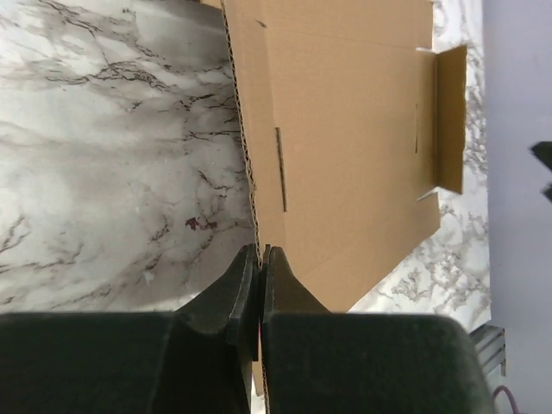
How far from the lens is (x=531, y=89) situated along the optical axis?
0.58 m

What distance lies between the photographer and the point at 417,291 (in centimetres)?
44.4

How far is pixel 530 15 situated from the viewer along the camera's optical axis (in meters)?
0.58

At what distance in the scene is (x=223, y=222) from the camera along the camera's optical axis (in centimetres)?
25.6

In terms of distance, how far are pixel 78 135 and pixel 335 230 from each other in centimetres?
20.1

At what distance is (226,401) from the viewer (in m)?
0.07

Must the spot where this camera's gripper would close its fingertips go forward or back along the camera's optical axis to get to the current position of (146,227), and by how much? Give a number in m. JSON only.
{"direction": "forward", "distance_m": 0.069}

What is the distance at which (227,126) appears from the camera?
259mm

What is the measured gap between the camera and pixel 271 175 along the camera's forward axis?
0.737 ft

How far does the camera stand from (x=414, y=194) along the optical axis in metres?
0.40

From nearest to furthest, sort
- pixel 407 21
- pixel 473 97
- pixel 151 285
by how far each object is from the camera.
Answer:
pixel 151 285
pixel 407 21
pixel 473 97

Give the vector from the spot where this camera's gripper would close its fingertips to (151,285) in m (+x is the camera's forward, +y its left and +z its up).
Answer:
(0.071, 0.077, -0.029)

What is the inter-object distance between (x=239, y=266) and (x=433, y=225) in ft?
1.36

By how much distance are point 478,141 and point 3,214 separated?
2.171ft

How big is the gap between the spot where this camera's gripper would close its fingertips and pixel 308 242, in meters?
0.12

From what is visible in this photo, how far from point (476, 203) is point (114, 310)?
0.59 metres

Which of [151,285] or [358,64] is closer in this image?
[151,285]

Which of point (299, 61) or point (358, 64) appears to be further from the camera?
point (358, 64)

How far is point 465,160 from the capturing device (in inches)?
21.82

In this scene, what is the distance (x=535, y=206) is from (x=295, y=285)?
663mm

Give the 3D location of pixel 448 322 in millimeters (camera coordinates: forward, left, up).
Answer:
(34, -17, -11)

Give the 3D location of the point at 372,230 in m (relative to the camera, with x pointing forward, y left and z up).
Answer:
(0.340, -0.094, -0.020)

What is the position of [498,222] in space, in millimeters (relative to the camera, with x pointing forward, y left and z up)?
(627, -412, -22)

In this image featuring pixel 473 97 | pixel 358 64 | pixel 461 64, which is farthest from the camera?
pixel 473 97

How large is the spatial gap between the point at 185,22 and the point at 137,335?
10.09 inches

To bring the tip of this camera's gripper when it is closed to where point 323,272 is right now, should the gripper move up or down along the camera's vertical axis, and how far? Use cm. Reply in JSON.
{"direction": "down", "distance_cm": 3.3}

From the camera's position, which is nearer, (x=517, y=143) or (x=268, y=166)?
(x=268, y=166)
